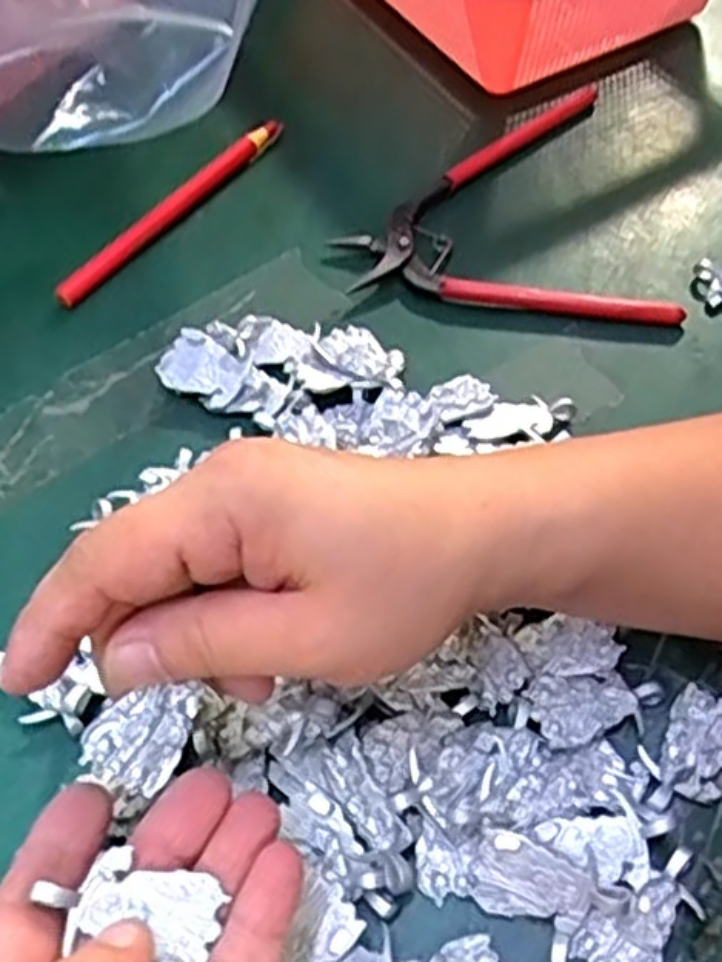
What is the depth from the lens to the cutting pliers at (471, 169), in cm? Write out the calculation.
Edge pixels: (329, 242), (685, 318)
Actual span parallel to the image plane ≈ 16.6 cm
Span in pixels = √((685 − 329)² + (318 − 242)²) = 364 px
Focal length ≈ 970 px
Depth = focal length × actual span ÷ span in pixels = 970 × 16.6 ÷ 364 = 44.2 cm
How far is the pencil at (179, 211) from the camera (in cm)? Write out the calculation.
Edge pixels: (58, 302), (280, 123)
Actual span parallel to the image plane ≈ 12.8 cm
Span in pixels = √((280 − 58)² + (302 − 123)²) = 285 px
Depth = focal length × actual span ÷ span in pixels = 970 × 12.8 ÷ 285 = 43.6 cm
